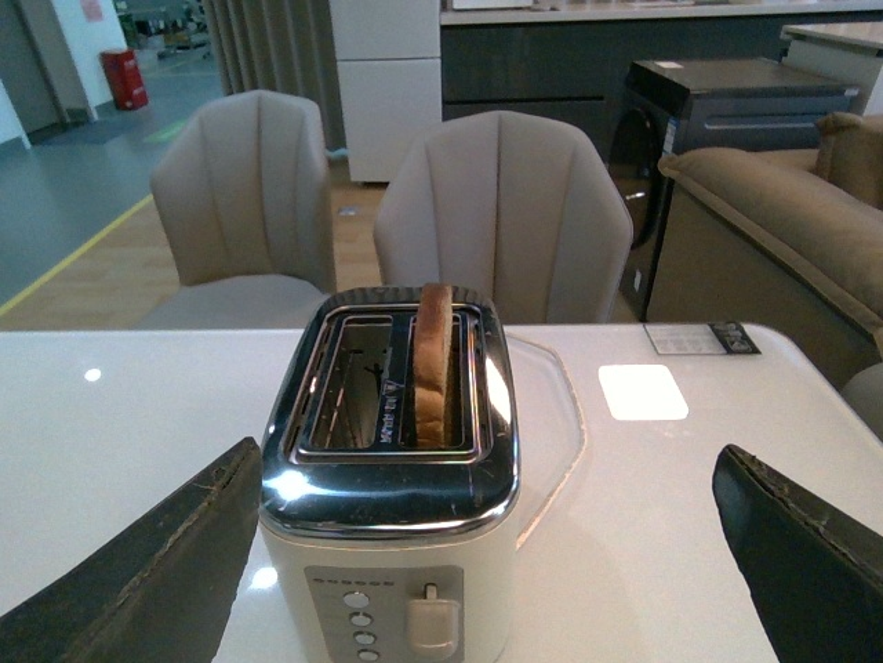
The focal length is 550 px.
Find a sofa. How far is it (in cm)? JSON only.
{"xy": [773, 223], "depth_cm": 124.9}
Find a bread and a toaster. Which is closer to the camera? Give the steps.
Bread: at (438, 362), depth ≈ 33.6 cm
Toaster: at (393, 513), depth ≈ 27.6 cm
Compare the depths: 27.6 < 33.6
Answer: toaster
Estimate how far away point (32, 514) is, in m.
0.518
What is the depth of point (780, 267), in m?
1.239
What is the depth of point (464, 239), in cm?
111.6
